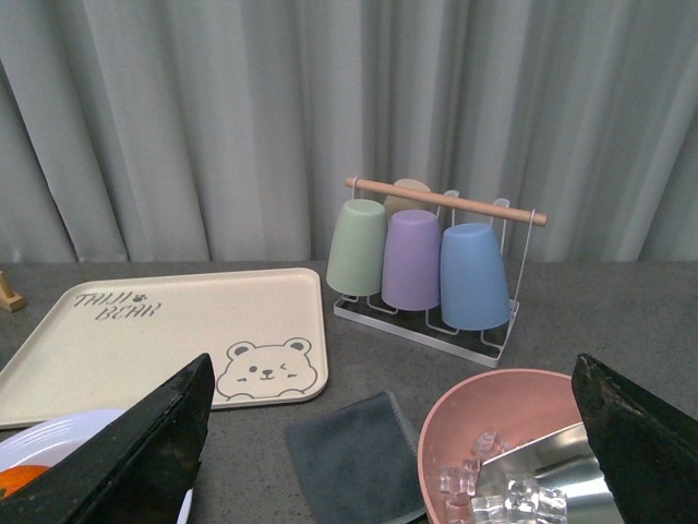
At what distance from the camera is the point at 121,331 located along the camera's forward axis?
1.937 ft

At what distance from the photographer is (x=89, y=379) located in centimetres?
51.5

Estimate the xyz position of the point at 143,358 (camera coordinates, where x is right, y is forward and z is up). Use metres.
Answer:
(-0.260, 0.543, -0.115)

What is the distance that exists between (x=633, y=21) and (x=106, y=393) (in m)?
0.817

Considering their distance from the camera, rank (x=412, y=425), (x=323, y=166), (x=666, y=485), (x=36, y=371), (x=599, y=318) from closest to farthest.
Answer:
(x=666, y=485), (x=412, y=425), (x=36, y=371), (x=599, y=318), (x=323, y=166)

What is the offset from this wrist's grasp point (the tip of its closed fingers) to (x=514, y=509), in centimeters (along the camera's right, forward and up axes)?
(11.3, 21.5, -15.5)

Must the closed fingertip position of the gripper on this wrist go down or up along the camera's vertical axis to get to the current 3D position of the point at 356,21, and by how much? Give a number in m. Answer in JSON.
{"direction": "up", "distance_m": 0.347}

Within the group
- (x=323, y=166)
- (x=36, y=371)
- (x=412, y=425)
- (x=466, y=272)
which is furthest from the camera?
(x=323, y=166)

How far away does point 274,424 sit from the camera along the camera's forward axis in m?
0.454

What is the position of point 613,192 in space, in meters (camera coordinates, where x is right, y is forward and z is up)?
(0.436, 0.713, 0.123)

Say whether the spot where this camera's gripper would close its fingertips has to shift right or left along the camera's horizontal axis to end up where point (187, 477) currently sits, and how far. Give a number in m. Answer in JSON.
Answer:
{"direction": "left", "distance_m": 0.041}

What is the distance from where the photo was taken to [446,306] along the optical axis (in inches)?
19.79

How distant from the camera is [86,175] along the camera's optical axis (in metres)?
0.661

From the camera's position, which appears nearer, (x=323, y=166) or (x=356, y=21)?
(x=356, y=21)

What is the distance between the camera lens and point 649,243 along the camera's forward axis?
0.752 metres

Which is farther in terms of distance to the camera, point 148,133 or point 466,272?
point 148,133

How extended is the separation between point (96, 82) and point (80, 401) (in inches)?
17.09

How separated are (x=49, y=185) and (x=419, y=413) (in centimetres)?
63.9

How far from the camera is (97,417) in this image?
424 mm

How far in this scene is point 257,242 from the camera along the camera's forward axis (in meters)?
0.731

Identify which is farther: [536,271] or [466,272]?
[536,271]

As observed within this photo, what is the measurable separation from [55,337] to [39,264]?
0.791ft

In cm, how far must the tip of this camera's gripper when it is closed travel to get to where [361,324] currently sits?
49.9

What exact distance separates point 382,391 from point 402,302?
106 millimetres

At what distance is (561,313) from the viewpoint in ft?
2.025

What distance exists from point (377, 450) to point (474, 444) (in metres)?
0.091

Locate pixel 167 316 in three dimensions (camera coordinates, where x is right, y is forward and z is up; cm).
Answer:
(-26.0, 61.7, -7.0)
